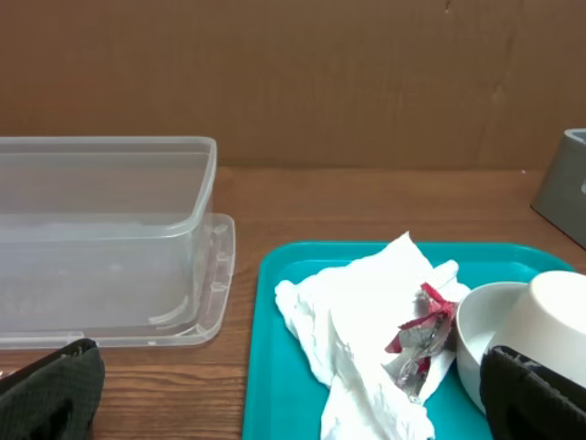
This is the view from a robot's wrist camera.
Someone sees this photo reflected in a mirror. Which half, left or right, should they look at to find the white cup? Left
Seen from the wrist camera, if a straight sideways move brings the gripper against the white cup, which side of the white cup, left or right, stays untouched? Right
